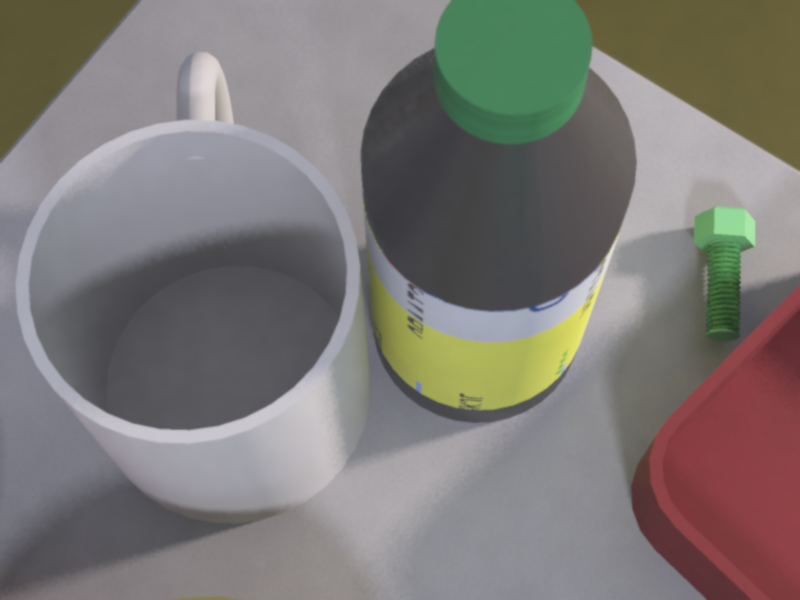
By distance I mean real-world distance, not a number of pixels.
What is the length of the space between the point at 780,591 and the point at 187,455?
17.5 centimetres

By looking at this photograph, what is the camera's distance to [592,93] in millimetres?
311

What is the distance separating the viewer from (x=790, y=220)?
1.484 ft

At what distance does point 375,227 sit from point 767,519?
6.27 inches

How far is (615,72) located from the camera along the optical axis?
469mm

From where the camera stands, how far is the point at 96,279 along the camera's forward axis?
0.399 meters

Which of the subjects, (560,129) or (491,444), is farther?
(491,444)

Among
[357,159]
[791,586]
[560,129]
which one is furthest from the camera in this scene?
[357,159]

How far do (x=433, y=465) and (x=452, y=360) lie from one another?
6.0 centimetres

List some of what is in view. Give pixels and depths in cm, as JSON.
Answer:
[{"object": "mug", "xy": [202, 310], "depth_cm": 44.0}, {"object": "bolt", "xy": [723, 265], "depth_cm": 43.5}]

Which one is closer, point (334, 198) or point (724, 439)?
point (334, 198)

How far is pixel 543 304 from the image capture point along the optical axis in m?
0.337

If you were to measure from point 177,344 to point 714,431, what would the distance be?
0.158m

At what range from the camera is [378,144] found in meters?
0.323

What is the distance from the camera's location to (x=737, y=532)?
418mm

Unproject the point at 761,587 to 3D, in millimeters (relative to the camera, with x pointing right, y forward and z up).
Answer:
(100, 413, -80)

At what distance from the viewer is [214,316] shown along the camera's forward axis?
1.441ft

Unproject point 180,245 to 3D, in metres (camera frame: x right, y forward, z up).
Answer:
(-0.062, 0.422, 0.015)
